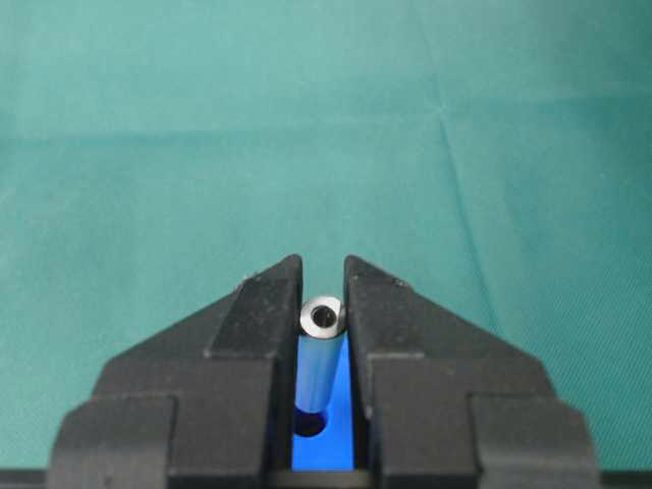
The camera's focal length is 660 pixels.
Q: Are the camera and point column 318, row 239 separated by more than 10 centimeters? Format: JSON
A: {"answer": true}
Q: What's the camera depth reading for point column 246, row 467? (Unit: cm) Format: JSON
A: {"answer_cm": 7.9}
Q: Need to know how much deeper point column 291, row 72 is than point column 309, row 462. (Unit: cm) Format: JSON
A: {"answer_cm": 14.7}
